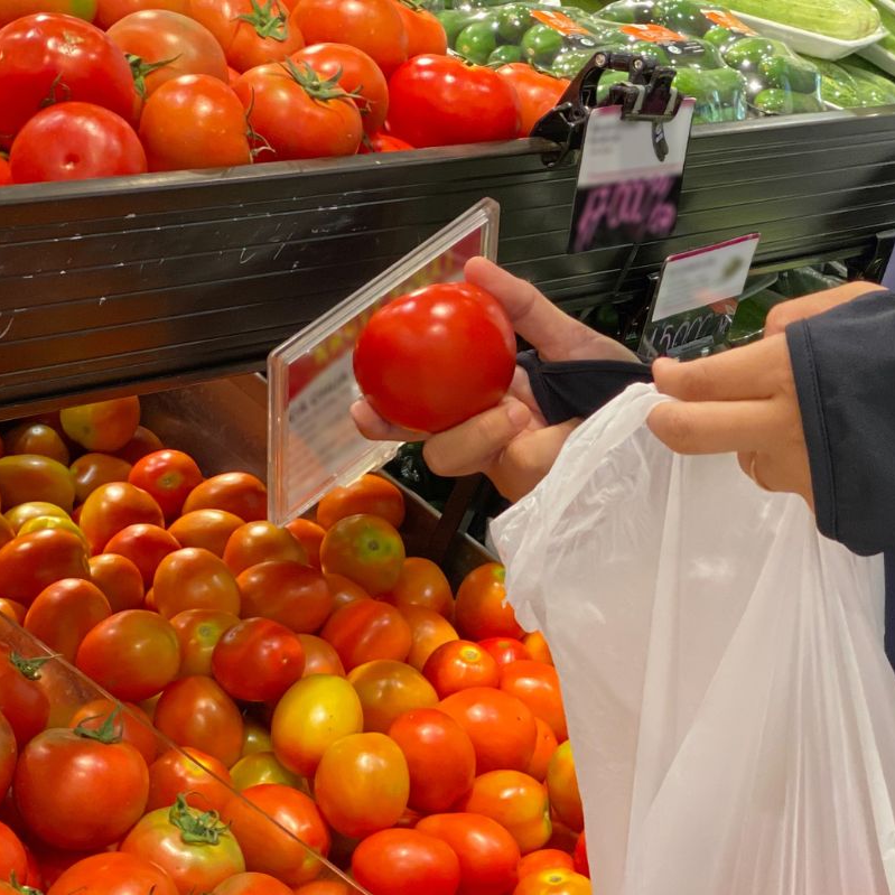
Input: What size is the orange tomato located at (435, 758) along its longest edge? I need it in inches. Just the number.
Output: 2.2
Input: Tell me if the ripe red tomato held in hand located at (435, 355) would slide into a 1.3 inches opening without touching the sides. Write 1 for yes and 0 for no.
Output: 0
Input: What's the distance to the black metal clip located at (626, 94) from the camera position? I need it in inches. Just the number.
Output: 40.4
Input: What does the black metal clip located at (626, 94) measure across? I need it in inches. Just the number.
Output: 3.1
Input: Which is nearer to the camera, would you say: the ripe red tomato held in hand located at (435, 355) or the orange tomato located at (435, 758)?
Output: ripe red tomato held in hand
